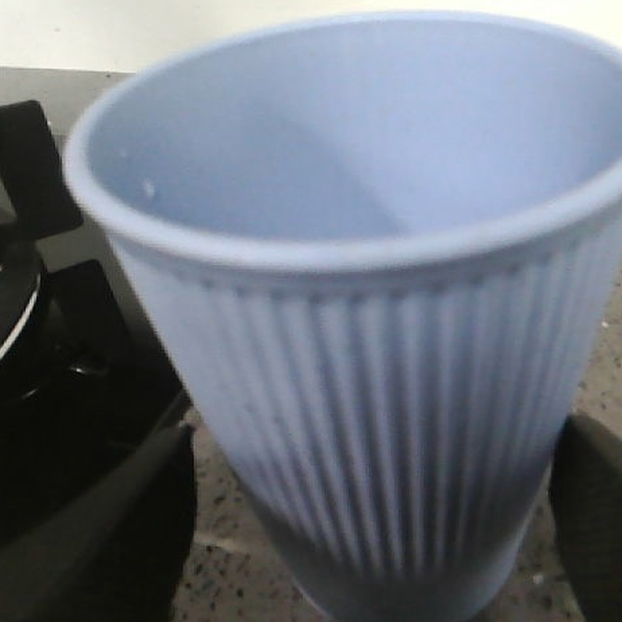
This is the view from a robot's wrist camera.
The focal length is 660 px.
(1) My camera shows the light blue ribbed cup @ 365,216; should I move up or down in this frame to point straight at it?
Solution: Up
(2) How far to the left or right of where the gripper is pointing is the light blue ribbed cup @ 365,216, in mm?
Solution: Left: 3 millimetres
